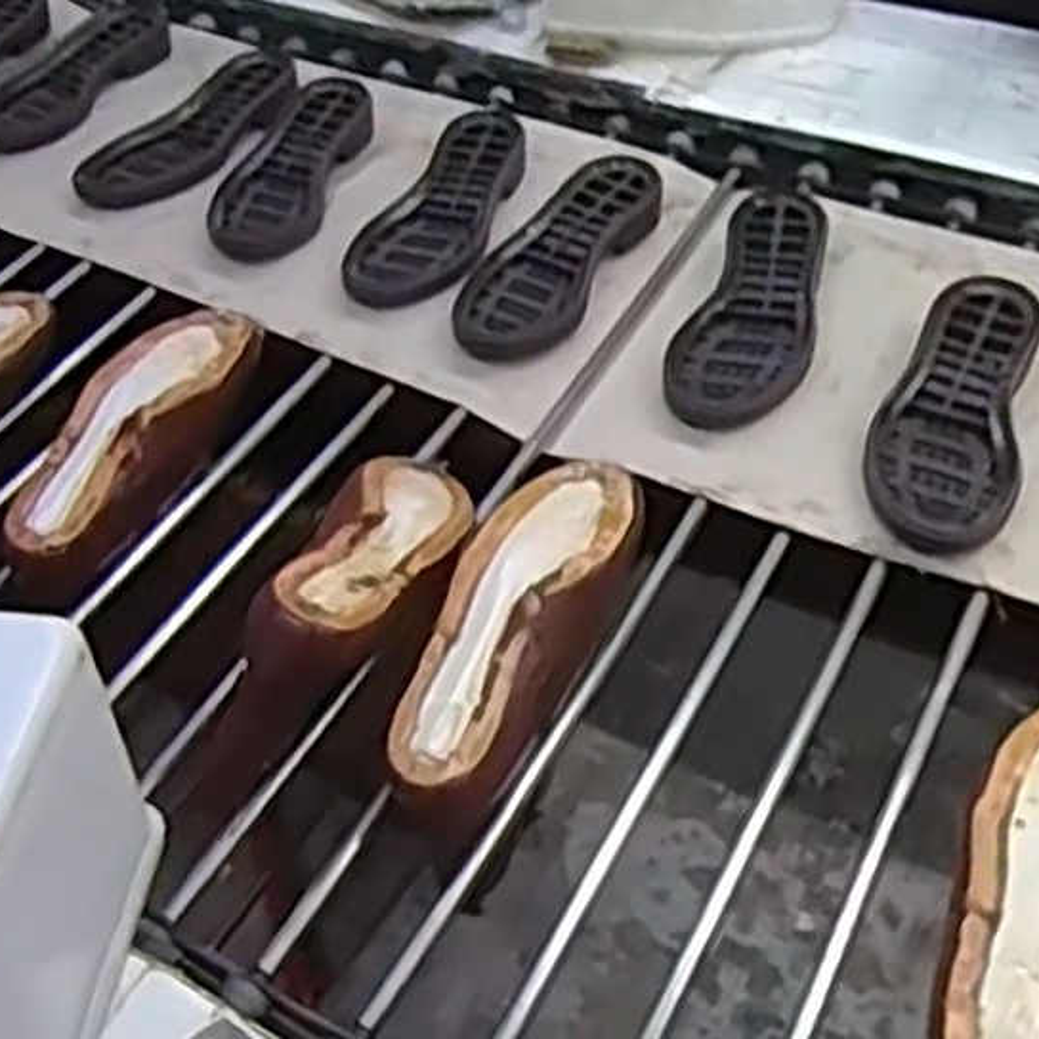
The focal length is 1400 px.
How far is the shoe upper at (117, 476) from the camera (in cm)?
91.7
